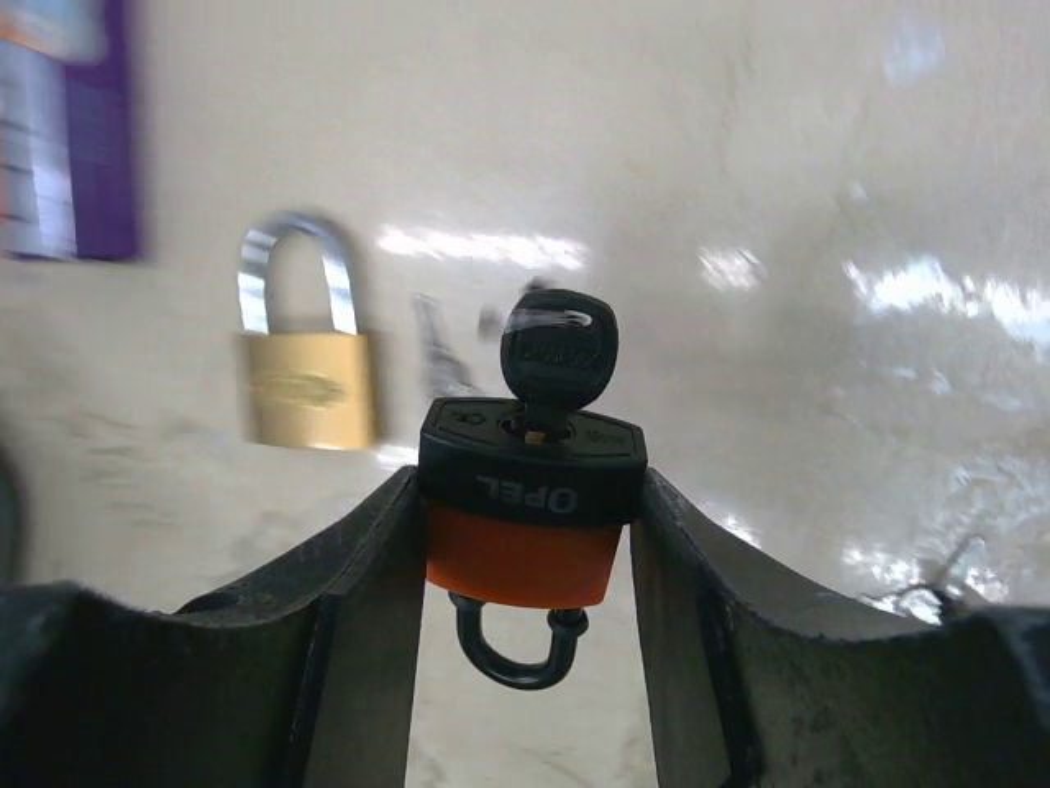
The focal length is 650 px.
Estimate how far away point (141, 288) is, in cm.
32.6
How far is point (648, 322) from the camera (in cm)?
23.7
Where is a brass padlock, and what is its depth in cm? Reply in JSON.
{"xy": [307, 378], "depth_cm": 27.6}
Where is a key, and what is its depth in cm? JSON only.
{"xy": [560, 345], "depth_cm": 12.7}
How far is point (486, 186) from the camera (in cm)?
25.0
